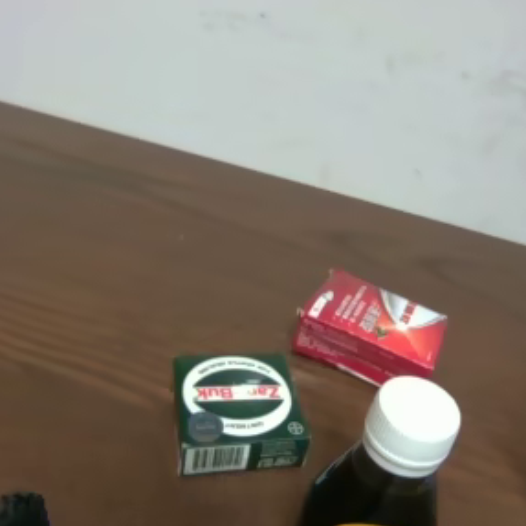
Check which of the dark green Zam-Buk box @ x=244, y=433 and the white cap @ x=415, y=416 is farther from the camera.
dark green Zam-Buk box
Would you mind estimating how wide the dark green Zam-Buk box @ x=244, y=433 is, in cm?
6.0
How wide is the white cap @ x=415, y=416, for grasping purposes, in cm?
2.8
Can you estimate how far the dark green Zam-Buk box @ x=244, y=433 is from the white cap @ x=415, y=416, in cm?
11.6
